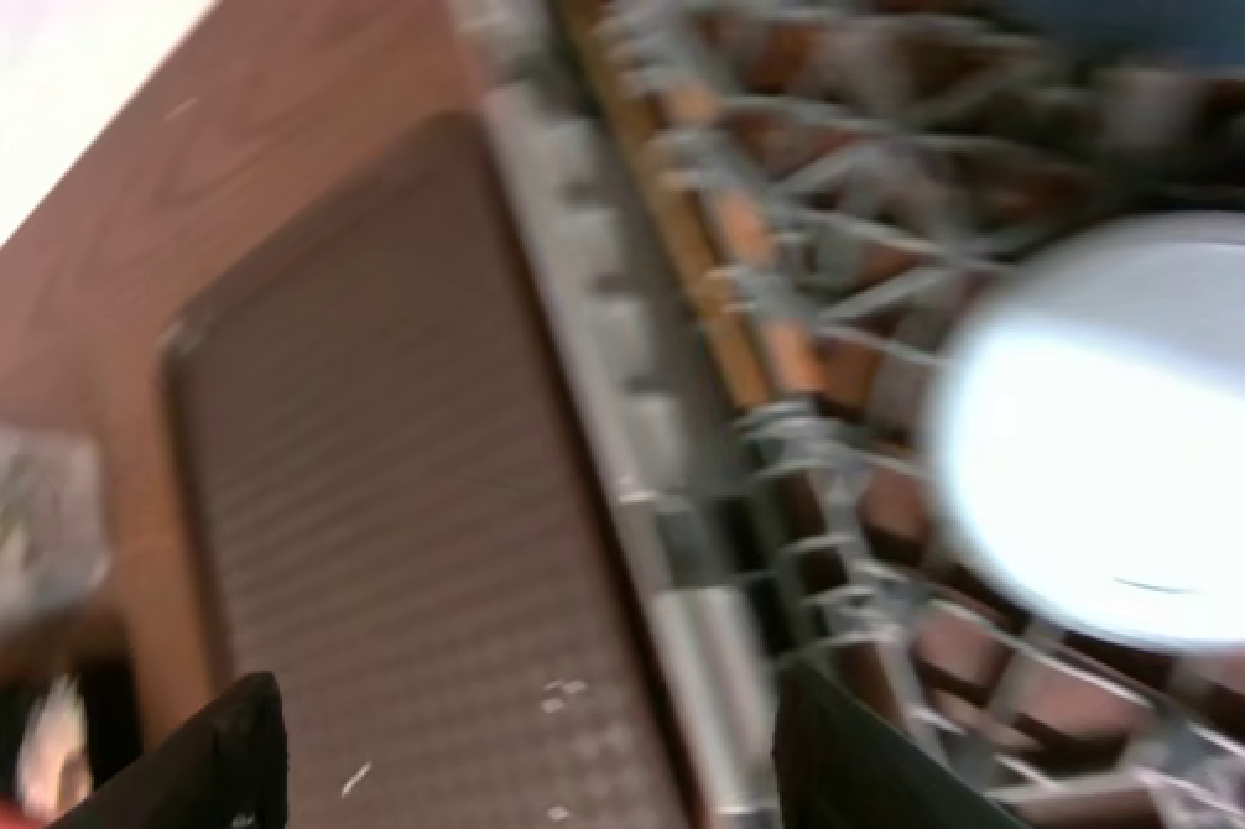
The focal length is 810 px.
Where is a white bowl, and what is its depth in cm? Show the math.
Pixel: (1159, 434)
Opposite edges: (1126, 219), (1126, 642)
Size in pixels = 642 - 219 = 423 px
True size ≈ 10.3 cm
Depth = focal length * true size / size in pixels = 810 * 10.3 / 423 = 19.7 cm
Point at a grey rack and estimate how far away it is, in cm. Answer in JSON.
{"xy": [741, 446], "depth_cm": 31.8}
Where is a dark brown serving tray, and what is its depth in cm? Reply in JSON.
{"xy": [394, 496], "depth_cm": 44.2}
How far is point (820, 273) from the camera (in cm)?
30.8
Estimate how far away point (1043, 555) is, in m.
0.197
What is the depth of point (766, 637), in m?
0.310
